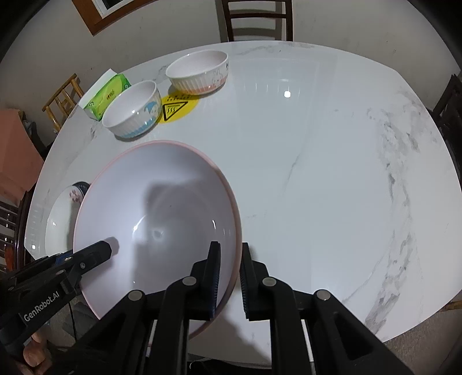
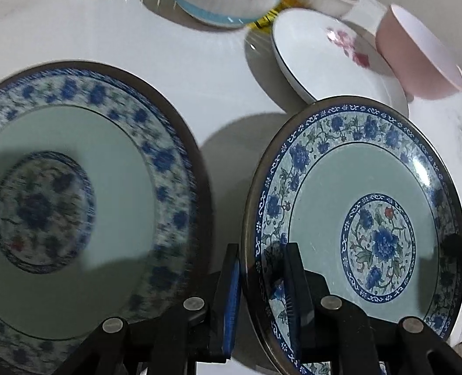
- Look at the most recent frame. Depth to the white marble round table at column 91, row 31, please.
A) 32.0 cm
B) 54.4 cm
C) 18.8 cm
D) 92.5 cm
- C) 18.8 cm
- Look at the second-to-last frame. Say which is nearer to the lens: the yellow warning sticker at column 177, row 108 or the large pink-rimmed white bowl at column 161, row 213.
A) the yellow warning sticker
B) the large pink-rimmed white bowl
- B) the large pink-rimmed white bowl
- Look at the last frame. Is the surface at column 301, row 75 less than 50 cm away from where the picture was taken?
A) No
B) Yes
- B) Yes
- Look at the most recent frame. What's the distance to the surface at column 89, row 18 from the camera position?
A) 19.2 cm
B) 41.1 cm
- A) 19.2 cm
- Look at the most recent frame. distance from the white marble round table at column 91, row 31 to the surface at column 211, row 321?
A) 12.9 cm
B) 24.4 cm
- B) 24.4 cm
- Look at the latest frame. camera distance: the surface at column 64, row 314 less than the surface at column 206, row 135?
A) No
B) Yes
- B) Yes
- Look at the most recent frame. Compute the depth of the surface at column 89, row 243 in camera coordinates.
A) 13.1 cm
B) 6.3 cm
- A) 13.1 cm
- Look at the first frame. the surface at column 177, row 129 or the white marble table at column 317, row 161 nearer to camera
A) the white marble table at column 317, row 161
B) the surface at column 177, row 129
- A) the white marble table at column 317, row 161
